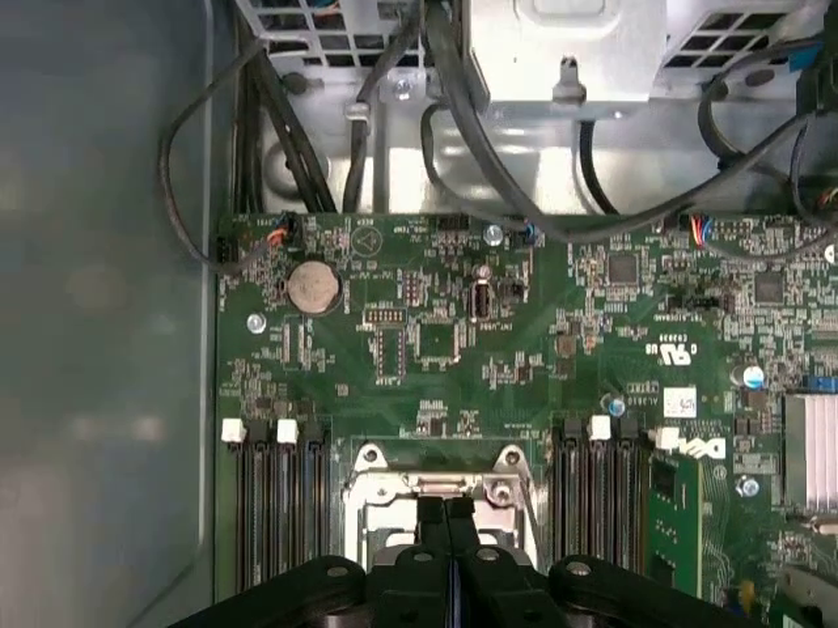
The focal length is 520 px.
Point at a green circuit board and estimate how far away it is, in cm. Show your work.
Location: (409, 334)
Edge pixels: (218, 401), (783, 422)
Size in pixels = sqrt((783 - 218)**2 + (422 - 401)**2) = 565 px
Physical size ~ 22.5 cm
Depth = focal length * physical size / size in pixels = 520 * 22.5 / 565 = 20.7 cm
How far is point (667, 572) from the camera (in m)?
0.18
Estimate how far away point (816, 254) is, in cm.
20.5
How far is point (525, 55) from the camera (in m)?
0.13
